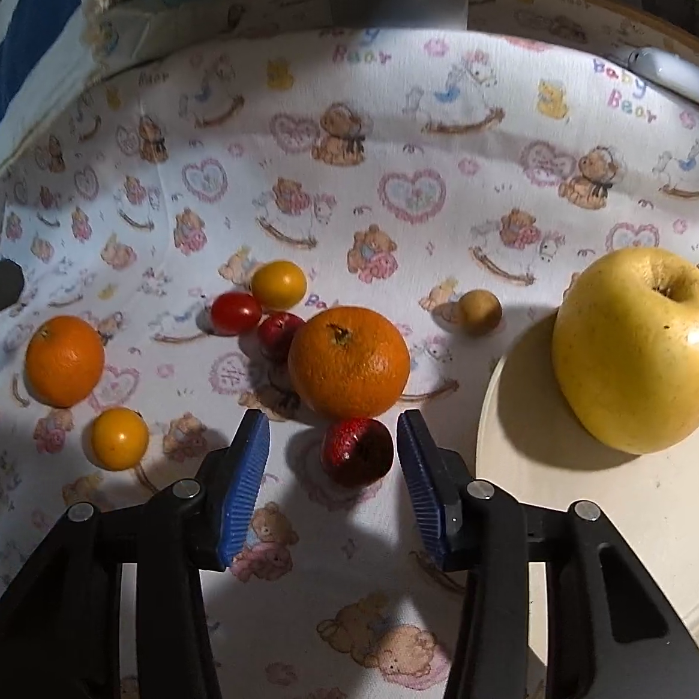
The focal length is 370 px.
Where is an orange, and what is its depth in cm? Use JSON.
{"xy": [348, 362], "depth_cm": 13.6}
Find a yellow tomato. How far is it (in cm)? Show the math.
Location: (278, 284)
Edge pixels: (257, 300), (302, 269)
Apparent size = sqrt((302 - 257)**2 + (300 - 269)**2) = 55 px
True size ~ 2.9 cm
Depth = focal length * true size / apparent size = 370 * 2.9 / 55 = 19.5 cm
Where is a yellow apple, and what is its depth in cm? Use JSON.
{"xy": [641, 348], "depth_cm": 8.8}
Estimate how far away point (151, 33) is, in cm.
15.6
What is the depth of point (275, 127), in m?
0.18
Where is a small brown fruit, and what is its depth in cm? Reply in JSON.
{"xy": [479, 311], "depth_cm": 17.2}
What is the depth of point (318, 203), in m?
0.21
